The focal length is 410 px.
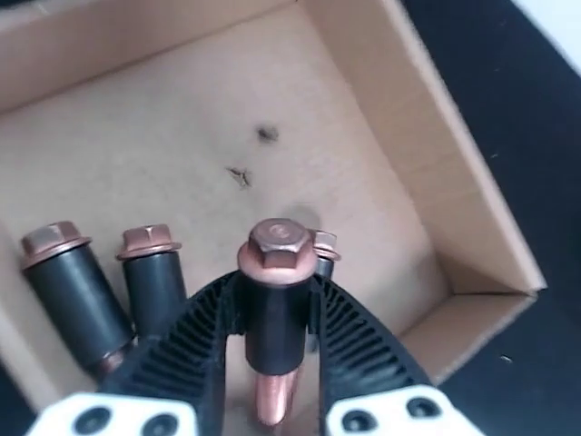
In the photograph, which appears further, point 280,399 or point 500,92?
point 500,92

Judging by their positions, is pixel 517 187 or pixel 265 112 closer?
pixel 265 112

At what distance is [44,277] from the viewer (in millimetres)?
131

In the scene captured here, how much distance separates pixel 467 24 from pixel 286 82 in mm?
125

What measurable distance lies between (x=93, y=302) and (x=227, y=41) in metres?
0.115

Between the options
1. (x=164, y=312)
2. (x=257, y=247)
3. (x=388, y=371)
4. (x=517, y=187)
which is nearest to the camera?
(x=388, y=371)

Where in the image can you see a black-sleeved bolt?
(271, 318)

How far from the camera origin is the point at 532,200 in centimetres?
22.5

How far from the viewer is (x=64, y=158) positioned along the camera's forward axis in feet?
0.482

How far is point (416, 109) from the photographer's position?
174 millimetres

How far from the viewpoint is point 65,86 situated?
0.153 meters

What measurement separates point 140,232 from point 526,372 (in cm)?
19.4

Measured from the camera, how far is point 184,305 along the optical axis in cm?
10.5

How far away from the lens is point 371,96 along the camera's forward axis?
187 millimetres

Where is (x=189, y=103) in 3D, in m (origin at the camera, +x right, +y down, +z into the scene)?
(-0.039, -0.043, 0.165)

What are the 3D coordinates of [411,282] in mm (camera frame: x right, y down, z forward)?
(56, 32, 185)

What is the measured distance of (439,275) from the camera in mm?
189

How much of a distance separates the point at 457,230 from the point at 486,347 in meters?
0.064
